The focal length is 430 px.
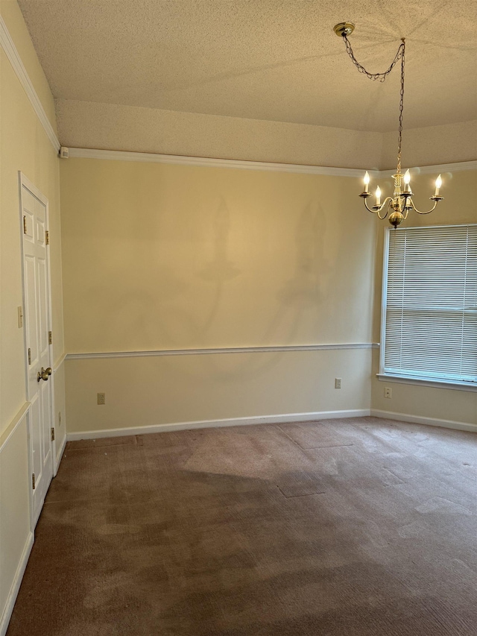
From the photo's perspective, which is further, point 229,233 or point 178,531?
point 229,233

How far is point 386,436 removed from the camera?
4.25m

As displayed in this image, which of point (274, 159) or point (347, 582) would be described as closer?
point (347, 582)

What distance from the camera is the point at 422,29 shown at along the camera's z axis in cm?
266

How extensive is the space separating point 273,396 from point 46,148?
310cm

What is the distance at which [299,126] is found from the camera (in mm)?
4375

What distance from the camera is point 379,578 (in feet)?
7.32

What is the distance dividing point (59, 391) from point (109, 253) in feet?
4.32

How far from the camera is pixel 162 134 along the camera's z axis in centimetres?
404

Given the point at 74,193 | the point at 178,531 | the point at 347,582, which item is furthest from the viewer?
the point at 74,193

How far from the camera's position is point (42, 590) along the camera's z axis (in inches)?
83.5

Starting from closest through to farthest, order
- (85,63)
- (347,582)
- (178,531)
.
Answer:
(347,582), (178,531), (85,63)

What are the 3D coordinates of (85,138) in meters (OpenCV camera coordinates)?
(-1.37, -1.61, 3.85)

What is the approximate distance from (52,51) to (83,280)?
5.93 feet

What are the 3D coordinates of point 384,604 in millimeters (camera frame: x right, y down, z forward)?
(692, 1358, 2047)

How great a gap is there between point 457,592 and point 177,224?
3464mm

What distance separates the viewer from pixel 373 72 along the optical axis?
3256 millimetres

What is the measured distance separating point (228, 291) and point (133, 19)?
7.88 ft

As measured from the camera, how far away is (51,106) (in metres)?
3.52

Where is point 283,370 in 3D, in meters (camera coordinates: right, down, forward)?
(0.48, 0.57, 4.61)

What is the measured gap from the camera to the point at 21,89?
2371mm

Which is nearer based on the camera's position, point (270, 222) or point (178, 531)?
point (178, 531)

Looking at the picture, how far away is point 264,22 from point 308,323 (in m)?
2.82
